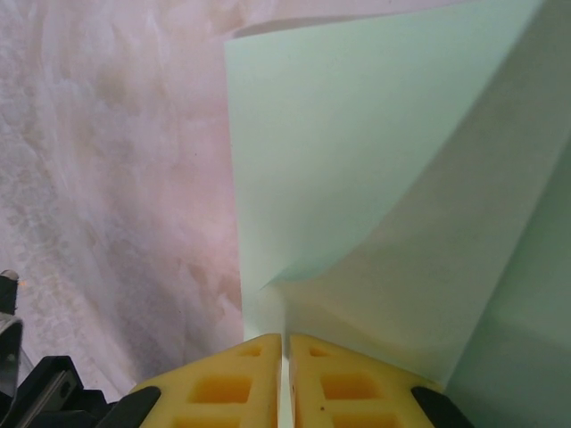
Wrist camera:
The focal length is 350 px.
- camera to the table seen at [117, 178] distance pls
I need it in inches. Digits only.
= 5.5
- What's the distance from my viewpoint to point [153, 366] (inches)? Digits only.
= 6.5
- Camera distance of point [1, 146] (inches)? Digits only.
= 10.3
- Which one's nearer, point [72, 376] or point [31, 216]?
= point [72, 376]
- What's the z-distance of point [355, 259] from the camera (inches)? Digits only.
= 2.9
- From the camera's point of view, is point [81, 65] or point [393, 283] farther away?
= point [81, 65]
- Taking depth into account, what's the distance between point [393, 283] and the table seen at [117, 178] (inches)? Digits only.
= 4.6
